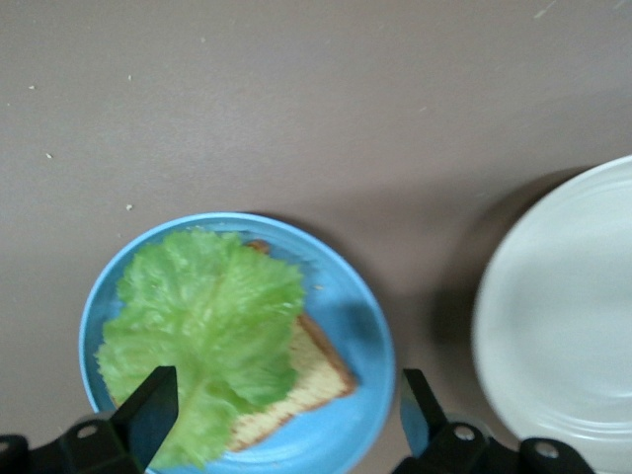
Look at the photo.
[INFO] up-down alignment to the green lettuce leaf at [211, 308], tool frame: 0.011 m up.
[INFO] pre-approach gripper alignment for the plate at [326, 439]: 0.017 m to the right / 0.088 m down.
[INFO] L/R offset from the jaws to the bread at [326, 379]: 0.017 m to the right.
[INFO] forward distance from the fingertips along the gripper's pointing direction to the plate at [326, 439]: 0.086 m.
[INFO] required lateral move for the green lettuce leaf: Left.
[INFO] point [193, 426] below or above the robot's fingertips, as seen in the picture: Below.
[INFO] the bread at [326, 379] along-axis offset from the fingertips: 0.076 m.
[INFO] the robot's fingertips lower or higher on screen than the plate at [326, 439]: Higher.
